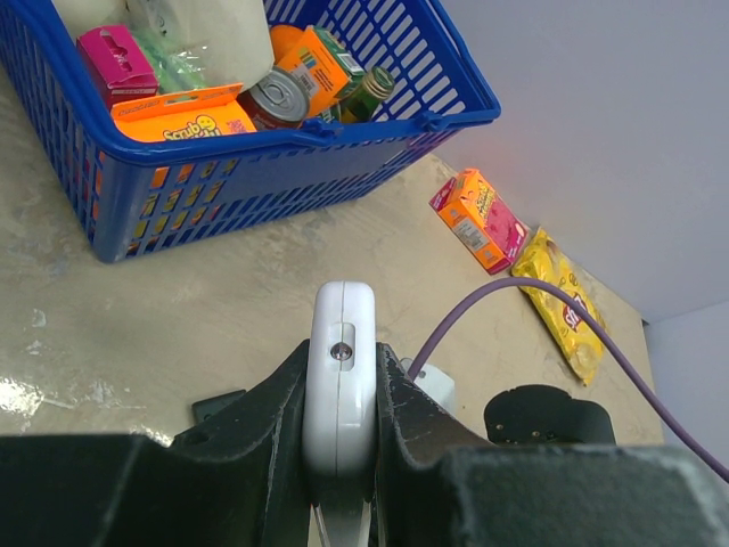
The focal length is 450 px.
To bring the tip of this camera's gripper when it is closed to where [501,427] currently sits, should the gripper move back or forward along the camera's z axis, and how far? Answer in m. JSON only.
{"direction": "forward", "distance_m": 0.111}

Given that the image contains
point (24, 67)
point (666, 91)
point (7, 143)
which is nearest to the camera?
point (24, 67)

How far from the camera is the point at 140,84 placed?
27.4 cm

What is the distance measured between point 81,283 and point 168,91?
0.172m

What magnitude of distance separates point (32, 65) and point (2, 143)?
0.350 feet

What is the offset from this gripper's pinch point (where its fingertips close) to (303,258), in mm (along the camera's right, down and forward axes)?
(-68, -45, 349)

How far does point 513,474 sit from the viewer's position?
32mm

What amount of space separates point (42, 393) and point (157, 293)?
0.368 ft

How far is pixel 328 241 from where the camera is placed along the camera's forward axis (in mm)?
527

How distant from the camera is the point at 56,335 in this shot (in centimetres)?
33.3

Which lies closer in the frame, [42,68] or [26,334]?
[42,68]

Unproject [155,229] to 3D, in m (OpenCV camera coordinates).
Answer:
(-0.167, -0.037, 0.341)

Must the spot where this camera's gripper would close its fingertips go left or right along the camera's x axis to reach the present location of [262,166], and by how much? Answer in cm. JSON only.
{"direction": "left", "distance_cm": 7.0}

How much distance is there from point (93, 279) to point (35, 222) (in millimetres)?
63

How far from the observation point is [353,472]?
9.6 centimetres

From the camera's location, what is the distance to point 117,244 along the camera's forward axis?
1.093ft

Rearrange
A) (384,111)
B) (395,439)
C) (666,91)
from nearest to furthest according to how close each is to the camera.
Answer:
(395,439) → (384,111) → (666,91)

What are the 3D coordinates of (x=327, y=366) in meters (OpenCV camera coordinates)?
(-0.010, 0.021, 0.104)

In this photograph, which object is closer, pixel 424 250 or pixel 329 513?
pixel 329 513

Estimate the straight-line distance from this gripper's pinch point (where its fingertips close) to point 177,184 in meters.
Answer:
0.195

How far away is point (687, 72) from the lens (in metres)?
0.567

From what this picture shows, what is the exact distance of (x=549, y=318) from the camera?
704mm

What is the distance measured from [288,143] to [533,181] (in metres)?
0.577

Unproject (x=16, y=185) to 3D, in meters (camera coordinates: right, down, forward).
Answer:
(-0.290, -0.075, 0.357)

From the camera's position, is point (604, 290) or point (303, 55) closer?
point (303, 55)

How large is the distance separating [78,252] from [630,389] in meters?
0.871

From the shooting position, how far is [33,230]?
0.351 metres
